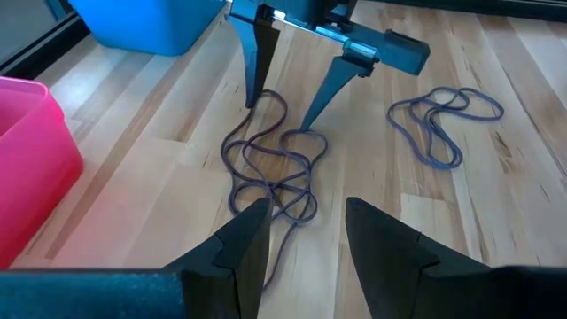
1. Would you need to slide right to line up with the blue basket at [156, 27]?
No
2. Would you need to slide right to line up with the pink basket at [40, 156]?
No
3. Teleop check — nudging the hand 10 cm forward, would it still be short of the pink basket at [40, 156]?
No
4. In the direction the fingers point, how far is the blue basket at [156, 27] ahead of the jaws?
22.4 cm or so.
